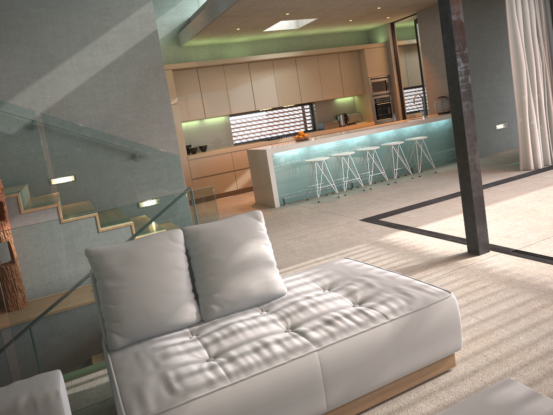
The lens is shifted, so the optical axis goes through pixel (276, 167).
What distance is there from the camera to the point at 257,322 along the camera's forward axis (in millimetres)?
2313

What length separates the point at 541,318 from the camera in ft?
8.94

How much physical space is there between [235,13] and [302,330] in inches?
228

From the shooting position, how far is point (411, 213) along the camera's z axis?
565 cm

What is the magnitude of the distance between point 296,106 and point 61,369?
26.8ft

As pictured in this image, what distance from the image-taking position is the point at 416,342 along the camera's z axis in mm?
2200

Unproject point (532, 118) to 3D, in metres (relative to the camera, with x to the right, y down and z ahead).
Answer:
(3.71, -0.71, 6.92)

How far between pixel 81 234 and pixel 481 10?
8.46 metres

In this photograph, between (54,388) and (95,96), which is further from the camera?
(95,96)

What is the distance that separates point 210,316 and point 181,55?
24.7ft

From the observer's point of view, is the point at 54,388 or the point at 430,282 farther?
the point at 430,282

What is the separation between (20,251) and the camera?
2.75 m

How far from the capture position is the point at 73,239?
113 inches

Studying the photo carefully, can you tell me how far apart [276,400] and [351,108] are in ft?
30.9

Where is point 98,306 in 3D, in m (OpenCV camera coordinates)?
(-0.90, 0.70, 2.40)

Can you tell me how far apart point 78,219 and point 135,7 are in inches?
166

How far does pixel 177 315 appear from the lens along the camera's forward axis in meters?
2.38

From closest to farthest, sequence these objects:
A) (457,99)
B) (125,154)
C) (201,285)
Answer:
(201,285) < (457,99) < (125,154)

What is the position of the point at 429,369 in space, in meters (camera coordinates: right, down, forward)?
(0.73, 0.97, 2.29)

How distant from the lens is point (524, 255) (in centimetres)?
371

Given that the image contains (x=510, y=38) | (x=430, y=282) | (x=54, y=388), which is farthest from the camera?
(x=510, y=38)

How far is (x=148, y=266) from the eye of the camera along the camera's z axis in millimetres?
2358

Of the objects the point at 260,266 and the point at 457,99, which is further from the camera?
the point at 457,99
